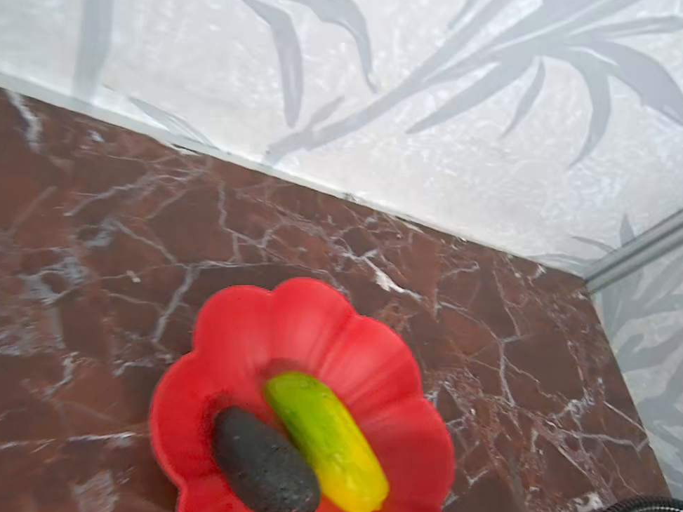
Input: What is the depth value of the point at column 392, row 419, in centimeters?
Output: 42.3 cm.
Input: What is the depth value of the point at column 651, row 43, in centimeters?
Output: 53.4 cm.
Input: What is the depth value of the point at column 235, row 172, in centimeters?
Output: 50.9 cm.
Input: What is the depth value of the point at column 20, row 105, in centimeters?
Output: 40.6 cm.
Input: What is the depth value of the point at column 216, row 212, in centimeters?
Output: 46.6 cm.
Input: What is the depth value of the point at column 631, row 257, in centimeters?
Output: 80.7 cm.
